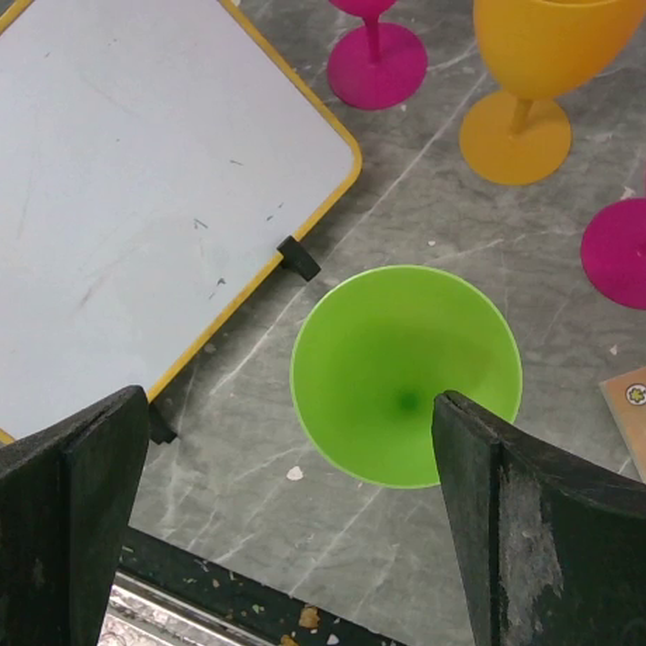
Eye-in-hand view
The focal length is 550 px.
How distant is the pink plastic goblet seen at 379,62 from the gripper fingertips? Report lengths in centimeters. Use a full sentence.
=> The gap between the jaw tips and the pink plastic goblet seen at 379,62 is about 34.7 cm.
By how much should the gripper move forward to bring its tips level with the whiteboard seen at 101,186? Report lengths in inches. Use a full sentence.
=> The fingertips would draw level with the whiteboard seen at 101,186 after a forward move of 7.9 in.
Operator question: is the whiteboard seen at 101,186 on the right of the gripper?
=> Nope.
